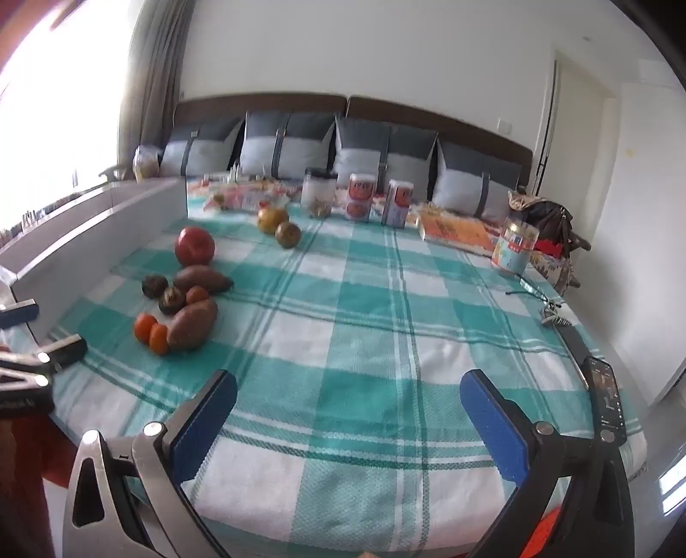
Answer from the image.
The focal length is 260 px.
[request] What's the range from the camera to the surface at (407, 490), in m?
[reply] 0.162
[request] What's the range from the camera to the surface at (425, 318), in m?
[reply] 0.356
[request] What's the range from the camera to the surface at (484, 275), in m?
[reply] 0.513
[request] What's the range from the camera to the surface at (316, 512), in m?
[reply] 0.141
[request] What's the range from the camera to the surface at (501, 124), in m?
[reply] 1.278
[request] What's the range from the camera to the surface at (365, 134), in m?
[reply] 1.252
